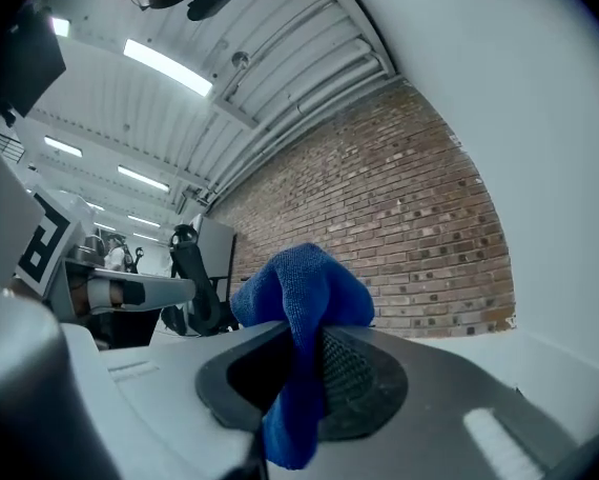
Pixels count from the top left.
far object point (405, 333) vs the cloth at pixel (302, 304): point (405, 333)
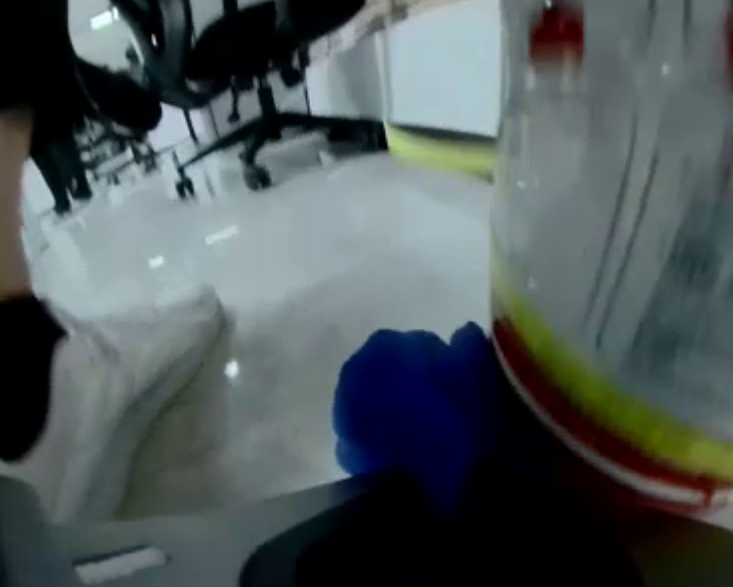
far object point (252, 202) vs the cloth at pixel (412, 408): point (252, 202)
